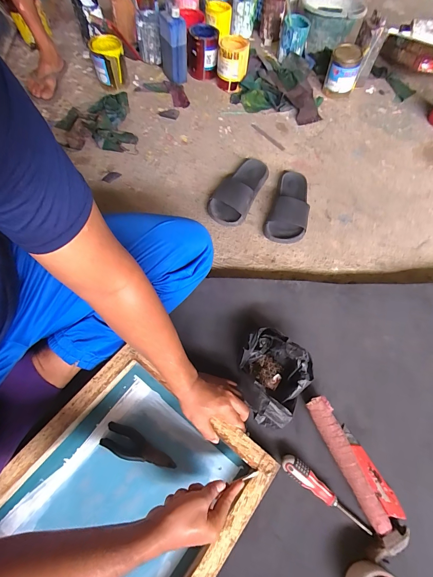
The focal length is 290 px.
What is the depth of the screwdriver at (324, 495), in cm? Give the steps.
Edge pixels: (283, 457), (372, 536)
Real size across the view ≈ 21.7 cm
Size in the image = √((372 − 283)² + (536 − 457)²) = 119 px
Distance from the camera = focal length × real size ÷ size in the image = 290 × 21.7 ÷ 119 = 52.9 cm
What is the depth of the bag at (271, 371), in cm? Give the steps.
Edge pixels: (276, 330), (276, 428)
Real size across the view ≈ 19.5 cm
Size in the image = 428 − 330 = 98 px
Distance from the camera = focal length × real size ÷ size in the image = 290 × 19.5 ÷ 98 = 57.7 cm
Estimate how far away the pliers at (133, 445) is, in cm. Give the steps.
Edge pixels: (107, 433), (175, 467)
Real size across the view ≈ 14.5 cm
Size in the image = √((175 − 107)² + (467 − 433)²) = 76 px
Distance from the camera = focal length × real size ÷ size in the image = 290 × 14.5 ÷ 76 = 55.3 cm
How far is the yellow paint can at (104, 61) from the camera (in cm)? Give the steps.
Edge pixels: (106, 34), (116, 89)
Real size across the view ≈ 19.3 cm
Size in the image = √((116 − 106)² + (89 − 34)²) = 56 px
Distance from the camera = focal length × real size ÷ size in the image = 290 × 19.3 ÷ 56 = 99.9 cm
